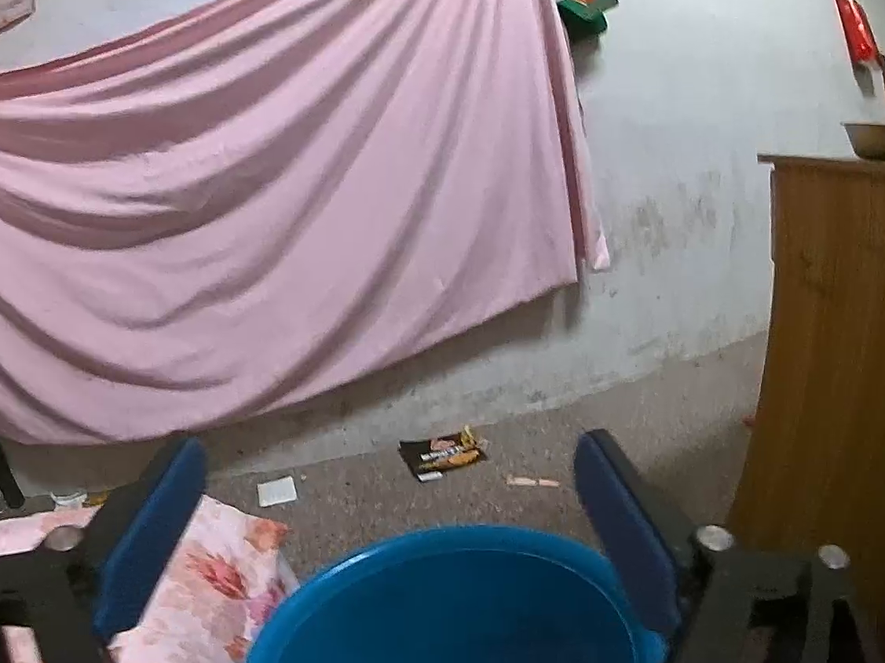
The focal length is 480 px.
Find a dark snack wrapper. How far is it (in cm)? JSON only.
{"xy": [444, 454], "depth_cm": 120.5}
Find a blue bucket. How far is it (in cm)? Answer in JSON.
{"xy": [314, 654], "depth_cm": 28.9}
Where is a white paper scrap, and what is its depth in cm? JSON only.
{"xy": [276, 491], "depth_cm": 115.6}
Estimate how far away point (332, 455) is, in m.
1.268
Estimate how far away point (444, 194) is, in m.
1.065
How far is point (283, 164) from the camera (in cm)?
102.1
